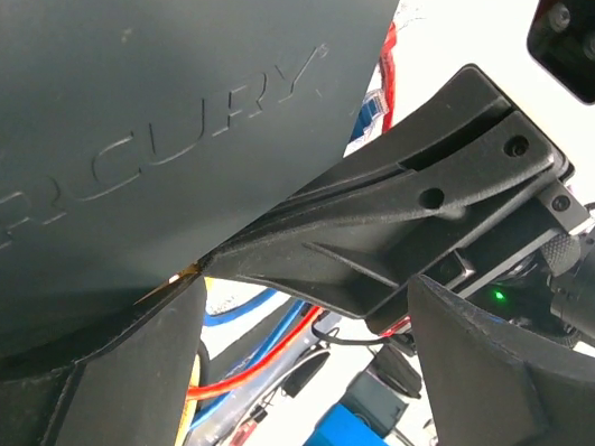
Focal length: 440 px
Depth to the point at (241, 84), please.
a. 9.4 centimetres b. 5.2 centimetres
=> a
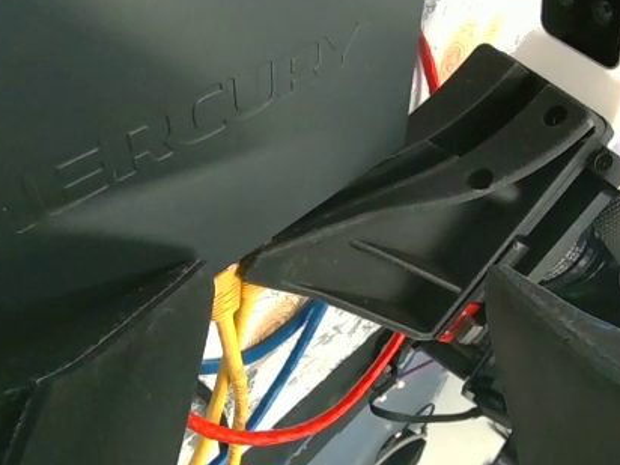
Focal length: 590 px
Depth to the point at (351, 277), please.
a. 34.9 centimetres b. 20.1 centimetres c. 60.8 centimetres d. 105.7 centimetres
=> b
